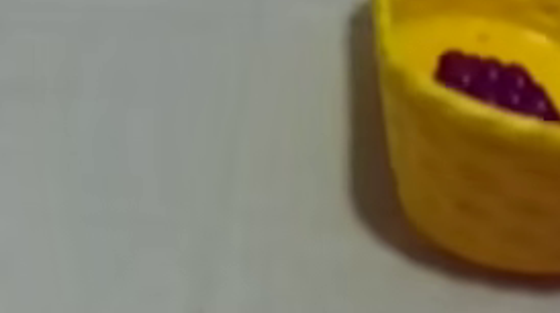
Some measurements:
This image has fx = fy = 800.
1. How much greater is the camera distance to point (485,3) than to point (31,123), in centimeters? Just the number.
7.7
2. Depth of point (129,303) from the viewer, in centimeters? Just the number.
32.8
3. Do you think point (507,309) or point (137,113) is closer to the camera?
point (507,309)
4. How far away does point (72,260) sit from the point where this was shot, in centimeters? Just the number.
34.0
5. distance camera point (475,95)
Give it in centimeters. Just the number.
37.8
